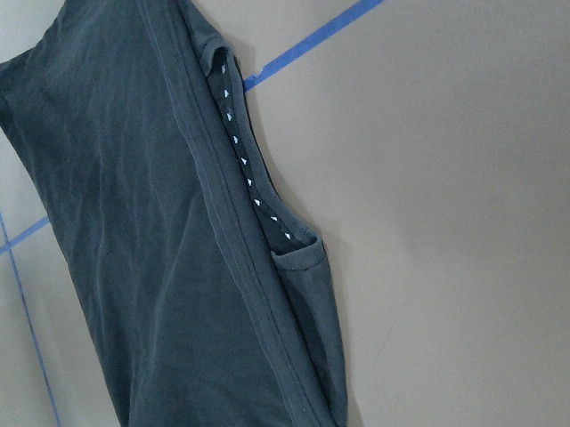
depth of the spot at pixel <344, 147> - 12 inches
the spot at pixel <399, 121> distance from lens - 11 inches
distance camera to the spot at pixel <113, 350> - 19 inches
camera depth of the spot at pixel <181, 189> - 16 inches
